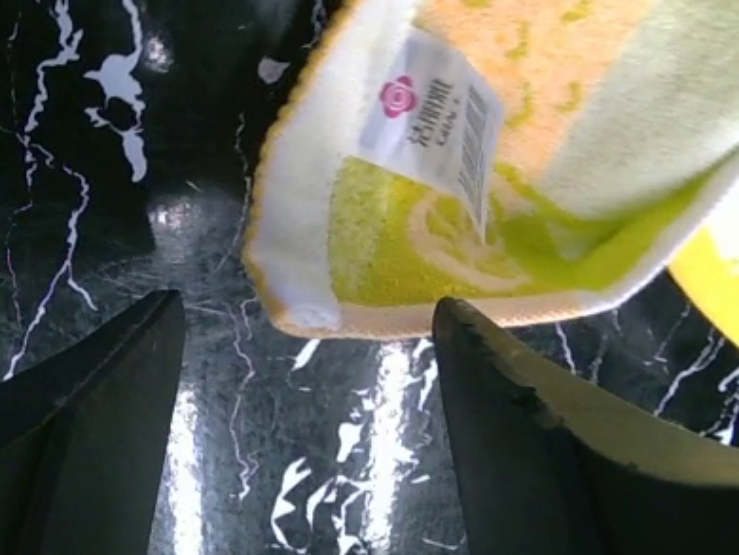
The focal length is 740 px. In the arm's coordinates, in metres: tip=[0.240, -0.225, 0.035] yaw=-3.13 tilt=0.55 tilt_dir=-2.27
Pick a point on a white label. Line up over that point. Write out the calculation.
White label: pixel (434, 122)
Where the gripper would land: (299, 307)
Error right in the image ≈ 0.035 m
Error up in the image ≈ 0.033 m
Image right, in the arm's axes = (cos(yaw), sin(yaw)) = (cos(-3.13), sin(-3.13)) = (-1.000, -0.012)
Image up, in the arm's axes = (-sin(yaw), cos(yaw)) = (0.012, -1.000)
Move = error right · image right + error up · image up = 0.035 · (-1.000, -0.012) + 0.033 · (0.012, -1.000) = (-0.035, -0.033) m
New position = tip + move = (0.240, -0.225) + (-0.035, -0.033) = (0.205, -0.258) m
Distance to move = √((-0.035)² + (-0.033)²) = 0.048 m
Lined up before the move (within 0.02 m)? 0.048 ≥ 0.02, so no
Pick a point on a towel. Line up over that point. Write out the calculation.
Towel: pixel (631, 61)
Where the gripper would land: (299, 307)
Error right in the image ≈ 0.078 m
Error up in the image ≈ 0.045 m
Image right, in the arm's axes = (cos(yaw), sin(yaw)) = (cos(-3.13), sin(-3.13)) = (-1.000, -0.012)
Image up, in the arm's axes = (-sin(yaw), cos(yaw)) = (0.012, -1.000)
Move = error right · image right + error up · image up = 0.078 · (-1.000, -0.012) + 0.045 · (0.012, -1.000) = (-0.077, -0.046) m
New position = tip + move = (0.240, -0.225) + (-0.077, -0.046) = (0.163, -0.271) m
Distance to move = √((-0.077)² + (-0.046)²) = 0.090 m
Lined up before the move (within 0.02 m)? 0.090 ≥ 0.02, so no
